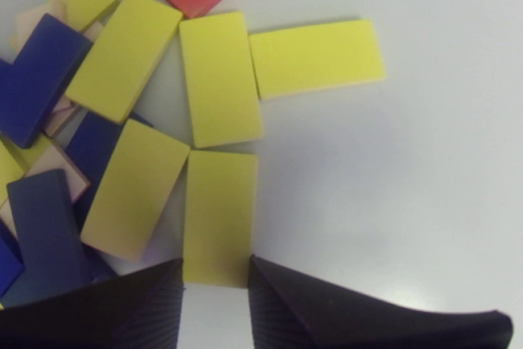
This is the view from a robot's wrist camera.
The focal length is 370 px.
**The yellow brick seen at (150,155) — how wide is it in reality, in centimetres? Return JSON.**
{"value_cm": 2.1}

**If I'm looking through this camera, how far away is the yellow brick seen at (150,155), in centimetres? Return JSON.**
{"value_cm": 10.9}

